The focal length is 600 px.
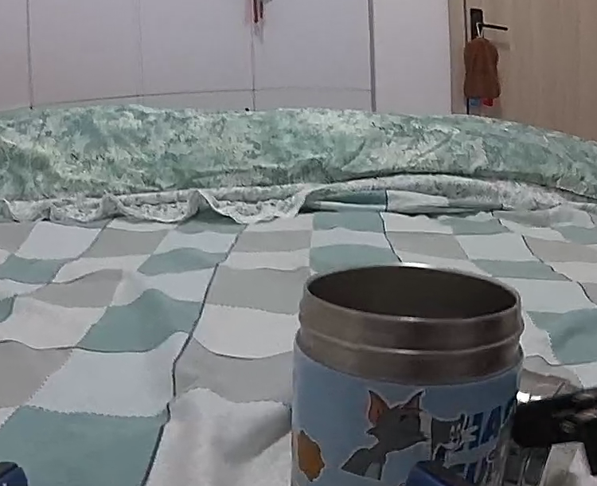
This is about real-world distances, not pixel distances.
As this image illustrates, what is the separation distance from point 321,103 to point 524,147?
1.19 metres

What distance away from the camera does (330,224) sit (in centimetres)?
84.6

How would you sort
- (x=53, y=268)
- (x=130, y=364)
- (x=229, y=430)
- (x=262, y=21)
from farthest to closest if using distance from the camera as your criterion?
(x=262, y=21), (x=53, y=268), (x=130, y=364), (x=229, y=430)

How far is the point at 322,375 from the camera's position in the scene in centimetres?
18.2

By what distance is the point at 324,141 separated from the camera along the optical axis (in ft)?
3.43

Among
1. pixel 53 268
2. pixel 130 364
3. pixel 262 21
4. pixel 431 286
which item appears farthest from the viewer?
pixel 262 21

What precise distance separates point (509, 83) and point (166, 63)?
128.8 centimetres

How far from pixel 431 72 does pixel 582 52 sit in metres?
0.67

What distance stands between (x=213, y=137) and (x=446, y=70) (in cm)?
134.2

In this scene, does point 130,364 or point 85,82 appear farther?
point 85,82

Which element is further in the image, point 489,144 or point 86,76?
point 86,76

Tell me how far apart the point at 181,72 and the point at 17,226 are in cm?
143.5

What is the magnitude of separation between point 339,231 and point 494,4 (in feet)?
5.70

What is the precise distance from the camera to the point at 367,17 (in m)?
2.09

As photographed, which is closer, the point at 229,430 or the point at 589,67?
the point at 229,430

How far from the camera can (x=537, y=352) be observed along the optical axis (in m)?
0.42

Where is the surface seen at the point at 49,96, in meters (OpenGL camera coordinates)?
(-0.928, 0.585, -2.092)

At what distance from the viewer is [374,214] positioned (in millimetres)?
895

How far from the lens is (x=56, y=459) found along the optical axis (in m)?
0.27

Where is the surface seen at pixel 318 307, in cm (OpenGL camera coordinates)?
(0.6, -2.0, -18.3)

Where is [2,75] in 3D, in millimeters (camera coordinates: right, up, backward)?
(-1126, 691, -2065)

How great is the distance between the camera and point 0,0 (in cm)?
200.1

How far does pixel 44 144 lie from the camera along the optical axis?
3.559 ft
